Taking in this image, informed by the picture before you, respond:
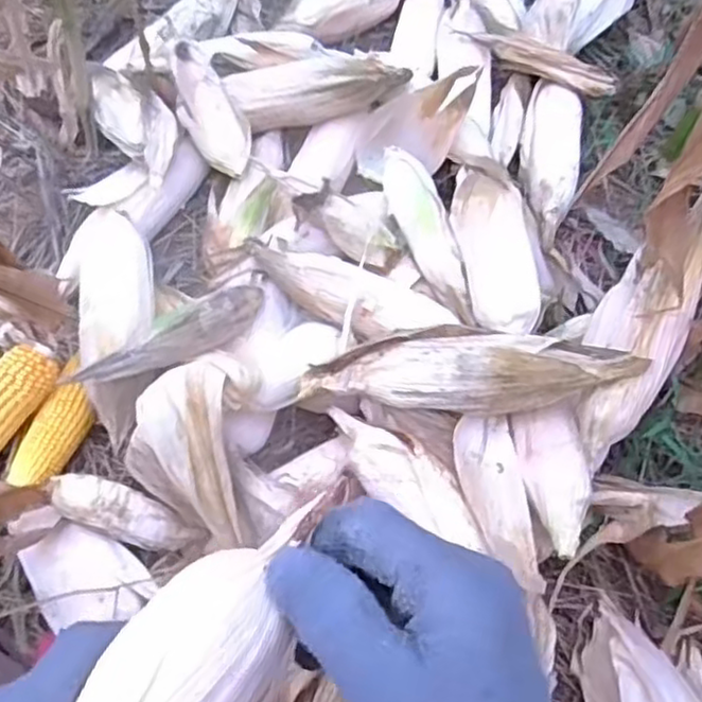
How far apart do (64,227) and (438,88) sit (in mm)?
480

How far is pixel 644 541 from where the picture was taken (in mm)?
716

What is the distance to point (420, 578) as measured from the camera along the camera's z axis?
23.8 cm

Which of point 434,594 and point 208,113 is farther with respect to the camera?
point 208,113

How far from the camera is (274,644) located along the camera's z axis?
0.811 ft

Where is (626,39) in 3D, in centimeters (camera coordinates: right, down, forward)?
(41.1, -46.5, 110.2)

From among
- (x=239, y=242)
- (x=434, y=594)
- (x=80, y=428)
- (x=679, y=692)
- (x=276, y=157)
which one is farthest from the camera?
(x=276, y=157)

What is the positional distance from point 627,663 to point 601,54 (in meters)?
0.83

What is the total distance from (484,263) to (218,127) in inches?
13.70

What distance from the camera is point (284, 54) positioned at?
95.0cm

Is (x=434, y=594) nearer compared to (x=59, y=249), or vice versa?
(x=434, y=594)

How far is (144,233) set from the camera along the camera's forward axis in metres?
0.88

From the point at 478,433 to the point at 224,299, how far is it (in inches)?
11.57

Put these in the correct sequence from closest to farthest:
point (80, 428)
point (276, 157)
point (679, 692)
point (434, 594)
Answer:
1. point (434, 594)
2. point (679, 692)
3. point (80, 428)
4. point (276, 157)

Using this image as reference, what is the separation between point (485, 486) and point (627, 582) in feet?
0.76

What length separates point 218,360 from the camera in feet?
2.31

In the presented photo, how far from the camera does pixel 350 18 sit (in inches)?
40.21

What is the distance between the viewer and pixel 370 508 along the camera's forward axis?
25.3 cm

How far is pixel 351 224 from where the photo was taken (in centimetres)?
83.2

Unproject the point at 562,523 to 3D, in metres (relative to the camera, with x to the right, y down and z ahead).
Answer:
(0.194, 0.158, 0.678)

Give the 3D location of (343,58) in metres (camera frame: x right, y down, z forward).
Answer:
(-0.010, -0.359, 0.907)

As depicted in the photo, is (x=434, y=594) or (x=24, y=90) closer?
(x=434, y=594)

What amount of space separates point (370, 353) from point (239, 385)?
0.14m
